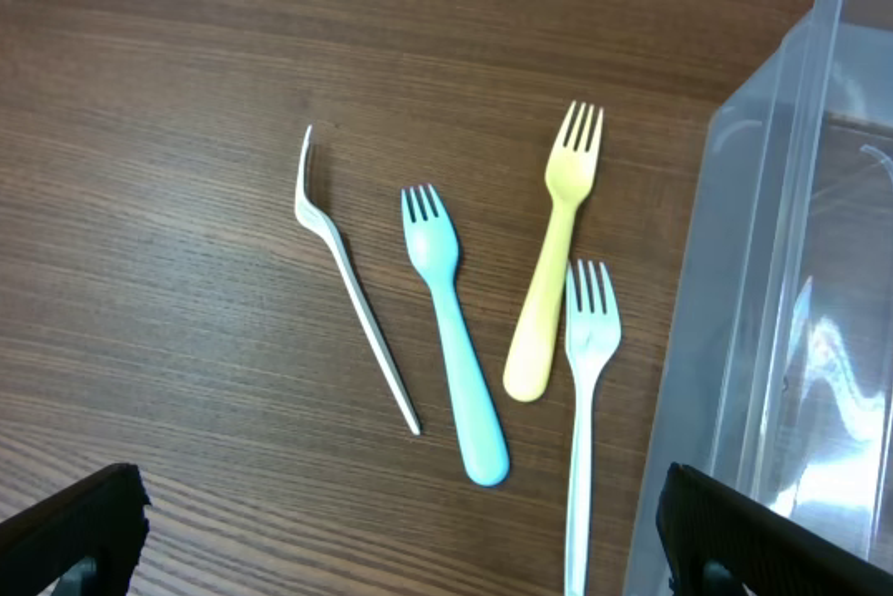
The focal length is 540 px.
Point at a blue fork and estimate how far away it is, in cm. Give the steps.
Pixel: (427, 223)
Opposite edges: (418, 189), (495, 483)
Span in pixels = √((495 - 418)² + (483 - 189)²) = 304 px
Real span ≈ 15.5 cm
Distance from the camera = focal length · real span / span in pixels = 540 · 15.5 / 304 = 27.5 cm
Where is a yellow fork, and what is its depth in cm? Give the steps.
Pixel: (575, 151)
Opposite edges: (520, 398), (585, 103)
Span in pixels = √((585 - 520)² + (398 - 103)²) = 302 px
Real span ≈ 16.5 cm
Distance from the camera = focal length · real span / span in pixels = 540 · 16.5 / 302 = 29.5 cm
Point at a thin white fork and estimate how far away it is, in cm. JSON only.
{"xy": [593, 321], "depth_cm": 26.5}
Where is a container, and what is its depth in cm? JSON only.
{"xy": [795, 397], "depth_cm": 26.9}
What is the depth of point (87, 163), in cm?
29.6
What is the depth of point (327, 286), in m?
0.28
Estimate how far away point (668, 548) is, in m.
0.09
